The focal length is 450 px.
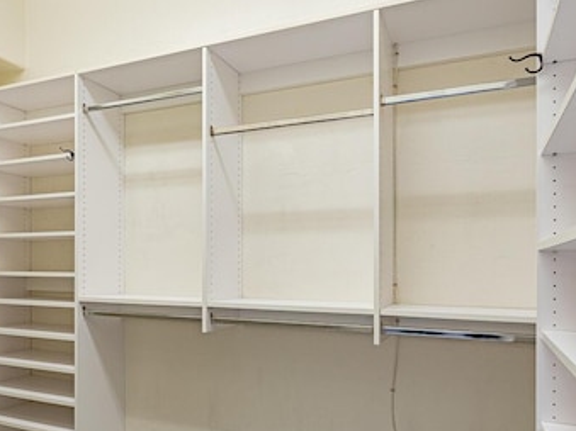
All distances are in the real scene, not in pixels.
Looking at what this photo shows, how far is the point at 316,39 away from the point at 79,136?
1.30 meters

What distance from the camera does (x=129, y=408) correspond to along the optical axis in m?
2.53

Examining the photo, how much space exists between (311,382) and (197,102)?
1566 millimetres

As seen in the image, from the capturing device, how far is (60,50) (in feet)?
9.88

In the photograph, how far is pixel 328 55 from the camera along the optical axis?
7.11 feet

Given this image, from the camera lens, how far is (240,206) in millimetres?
2292

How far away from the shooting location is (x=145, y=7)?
2753 mm

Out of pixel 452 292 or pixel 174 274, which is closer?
pixel 452 292

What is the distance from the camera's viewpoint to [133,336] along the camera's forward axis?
2573mm

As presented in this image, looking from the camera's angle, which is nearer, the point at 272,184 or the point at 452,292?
the point at 452,292

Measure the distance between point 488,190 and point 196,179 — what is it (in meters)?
1.45

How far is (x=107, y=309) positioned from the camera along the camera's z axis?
7.51 feet

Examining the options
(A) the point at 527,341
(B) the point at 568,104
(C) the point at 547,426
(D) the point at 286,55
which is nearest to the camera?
(B) the point at 568,104

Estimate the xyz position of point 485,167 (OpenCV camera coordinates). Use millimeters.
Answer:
(820, -190, 1872)

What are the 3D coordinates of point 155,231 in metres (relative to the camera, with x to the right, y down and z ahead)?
(-0.73, 0.11, 2.54)

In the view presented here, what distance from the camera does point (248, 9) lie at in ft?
8.03

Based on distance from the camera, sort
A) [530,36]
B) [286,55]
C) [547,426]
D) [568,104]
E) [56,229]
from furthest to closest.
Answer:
[56,229], [286,55], [530,36], [547,426], [568,104]

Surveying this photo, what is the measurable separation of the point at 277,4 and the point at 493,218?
4.85ft

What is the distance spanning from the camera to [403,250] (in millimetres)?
1973

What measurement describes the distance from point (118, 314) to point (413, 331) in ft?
4.83

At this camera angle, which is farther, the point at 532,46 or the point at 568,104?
the point at 532,46

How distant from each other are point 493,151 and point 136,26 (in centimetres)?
209

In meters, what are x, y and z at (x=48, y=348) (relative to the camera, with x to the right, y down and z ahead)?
(-1.51, 0.86, 2.84)
